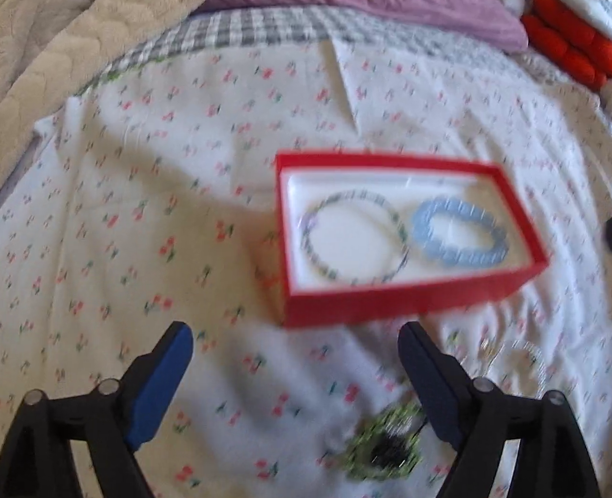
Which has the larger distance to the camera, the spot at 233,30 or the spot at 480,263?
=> the spot at 233,30
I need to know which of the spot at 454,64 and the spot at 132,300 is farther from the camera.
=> the spot at 454,64
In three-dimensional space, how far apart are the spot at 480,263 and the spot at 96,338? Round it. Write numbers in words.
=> twenty-six centimetres
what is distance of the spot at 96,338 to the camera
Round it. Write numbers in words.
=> sixteen centimetres
